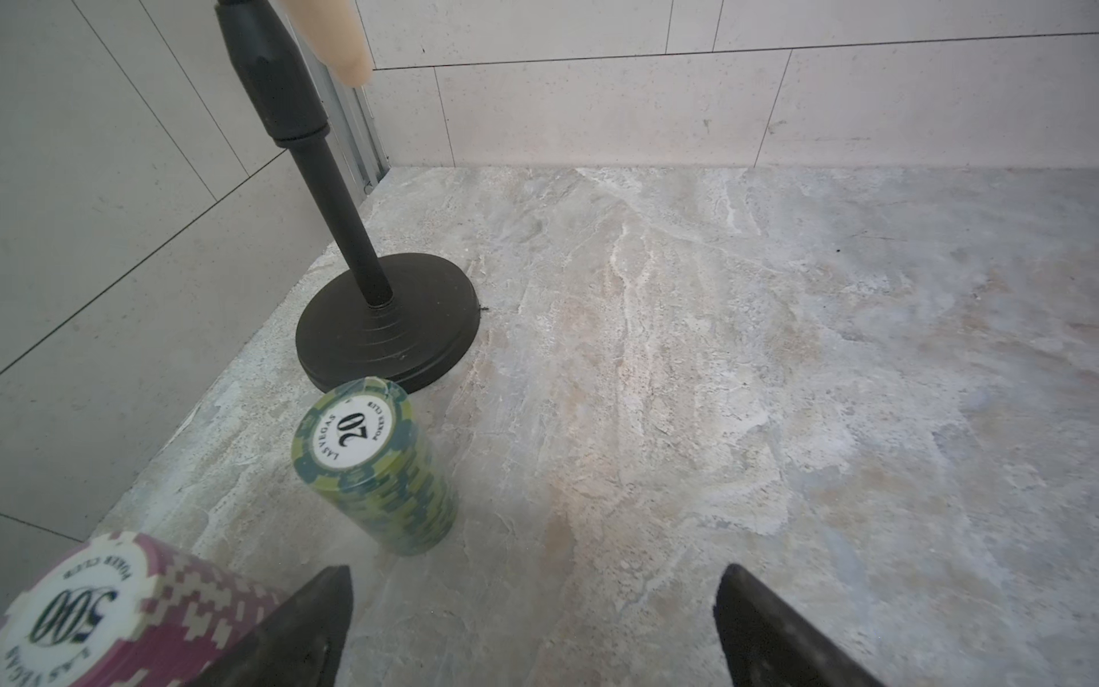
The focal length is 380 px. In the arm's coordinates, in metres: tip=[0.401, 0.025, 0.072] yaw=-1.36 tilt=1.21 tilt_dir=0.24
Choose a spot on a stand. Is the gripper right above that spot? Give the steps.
Stand: at (386, 320)
Where the gripper would land: (548, 627)
Error right in the image ≈ -0.091 m
Error up in the image ≈ 0.144 m
Image right, in the arm's axes = (cos(yaw), sin(yaw)) = (cos(-1.36), sin(-1.36)) = (0.209, -0.978)
Image up, in the arm's axes = (-sin(yaw), cos(yaw)) = (0.978, 0.209)
Move = error right × image right + error up × image up = -0.091 × (0.209, -0.978) + 0.144 × (0.978, 0.209) = (0.122, 0.119) m
Goal = tip + move = (0.401, 0.025) + (0.122, 0.119) = (0.523, 0.144) m
Distance to move = √(0.122² + 0.119²) = 0.170 m
Lined up (within 0.02 m)? 0.170 ≥ 0.02, so no
